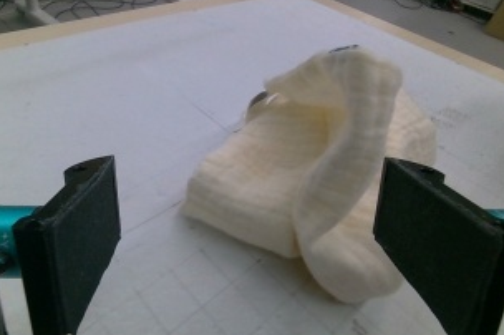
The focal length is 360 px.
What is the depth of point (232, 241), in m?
0.194
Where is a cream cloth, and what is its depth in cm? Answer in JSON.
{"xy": [284, 188], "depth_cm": 17.9}
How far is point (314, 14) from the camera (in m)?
0.495
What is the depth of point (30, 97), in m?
0.269
